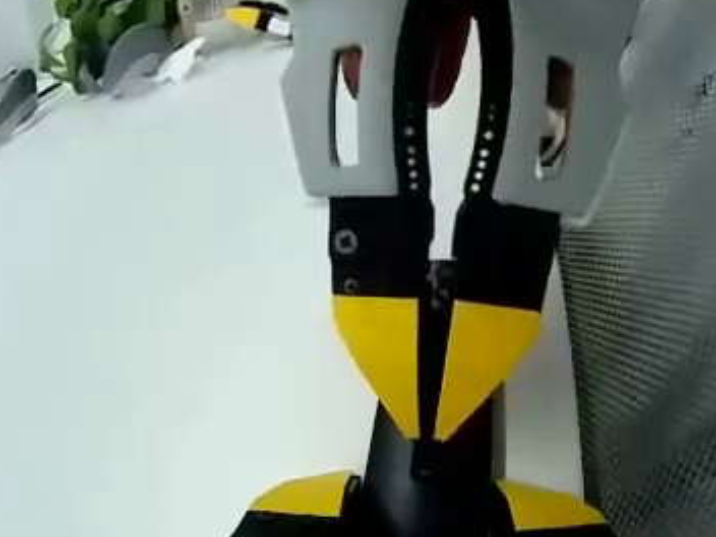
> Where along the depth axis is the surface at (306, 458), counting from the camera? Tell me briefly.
About 13.5 centimeters from the camera.
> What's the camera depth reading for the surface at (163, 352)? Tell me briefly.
Depth: 17.3 centimeters.
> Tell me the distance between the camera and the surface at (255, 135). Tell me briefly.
32.3 centimeters or so.
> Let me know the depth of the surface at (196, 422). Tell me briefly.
It's 14.8 centimeters away.
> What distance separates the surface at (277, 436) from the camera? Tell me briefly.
Roughly 14.2 centimeters from the viewpoint.
